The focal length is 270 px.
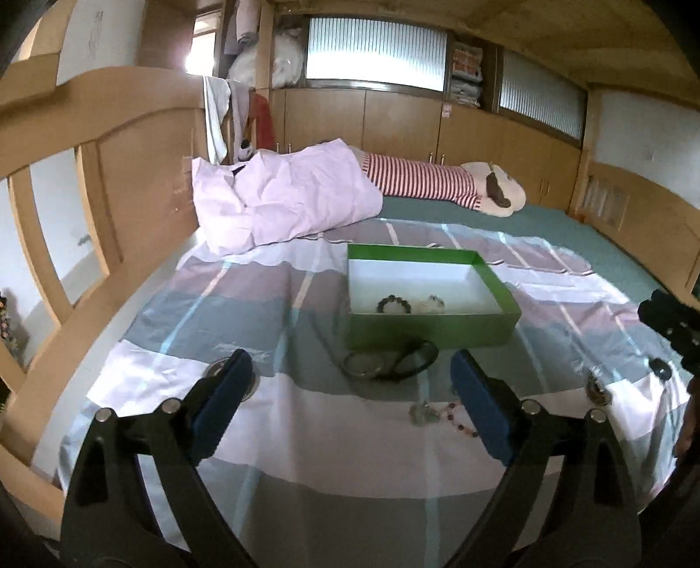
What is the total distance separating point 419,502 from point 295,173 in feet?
2.47

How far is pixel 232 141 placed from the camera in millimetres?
770

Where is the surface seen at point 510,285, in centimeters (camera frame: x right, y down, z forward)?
(34.7, 1.7, 51.0)

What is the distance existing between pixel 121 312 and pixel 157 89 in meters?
0.45

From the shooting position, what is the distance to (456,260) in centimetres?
53.5

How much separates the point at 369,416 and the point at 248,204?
567 millimetres

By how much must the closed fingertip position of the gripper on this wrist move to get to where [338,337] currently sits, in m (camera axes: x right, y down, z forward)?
(-0.017, 0.056, 0.273)

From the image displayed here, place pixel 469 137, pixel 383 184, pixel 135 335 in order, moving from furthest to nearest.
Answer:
pixel 469 137 → pixel 383 184 → pixel 135 335

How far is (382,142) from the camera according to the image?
3.916ft

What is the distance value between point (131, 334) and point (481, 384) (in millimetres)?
507

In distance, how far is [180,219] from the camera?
0.56 meters

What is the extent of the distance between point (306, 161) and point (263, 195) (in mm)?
196

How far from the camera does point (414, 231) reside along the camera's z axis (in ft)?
2.52

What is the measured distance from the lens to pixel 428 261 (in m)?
0.54

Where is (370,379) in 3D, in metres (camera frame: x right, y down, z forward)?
(0.027, 0.136, 0.338)

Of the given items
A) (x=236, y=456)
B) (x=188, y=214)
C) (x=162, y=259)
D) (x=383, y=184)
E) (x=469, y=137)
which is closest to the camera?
(x=236, y=456)

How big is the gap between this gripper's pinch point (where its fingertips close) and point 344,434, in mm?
200

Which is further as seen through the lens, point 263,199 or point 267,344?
point 263,199

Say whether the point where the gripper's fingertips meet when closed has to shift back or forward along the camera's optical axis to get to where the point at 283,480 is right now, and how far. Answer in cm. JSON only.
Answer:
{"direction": "forward", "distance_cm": 8.0}

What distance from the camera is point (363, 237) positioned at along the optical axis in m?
0.71

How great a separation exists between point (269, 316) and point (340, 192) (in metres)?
0.43

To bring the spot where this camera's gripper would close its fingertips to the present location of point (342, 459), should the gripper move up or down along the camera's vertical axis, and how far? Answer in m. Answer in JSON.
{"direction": "down", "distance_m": 0.161}

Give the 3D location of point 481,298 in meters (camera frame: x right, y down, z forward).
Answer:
(0.259, 0.042, 0.485)

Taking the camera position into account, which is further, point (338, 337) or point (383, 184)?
point (383, 184)

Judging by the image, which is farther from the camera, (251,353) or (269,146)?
(269,146)

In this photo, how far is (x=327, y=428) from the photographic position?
274 millimetres

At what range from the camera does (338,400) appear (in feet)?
1.01
